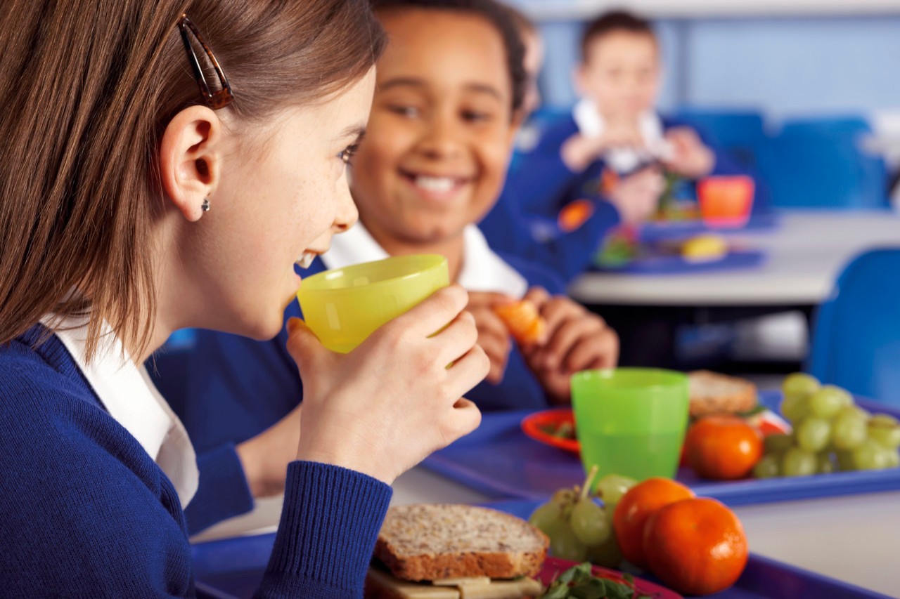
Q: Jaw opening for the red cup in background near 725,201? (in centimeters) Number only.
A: 8.0
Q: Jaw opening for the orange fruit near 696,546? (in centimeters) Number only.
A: 6.2
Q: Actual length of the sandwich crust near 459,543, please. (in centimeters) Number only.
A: 9.7
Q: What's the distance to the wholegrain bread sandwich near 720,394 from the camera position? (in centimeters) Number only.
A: 124.2
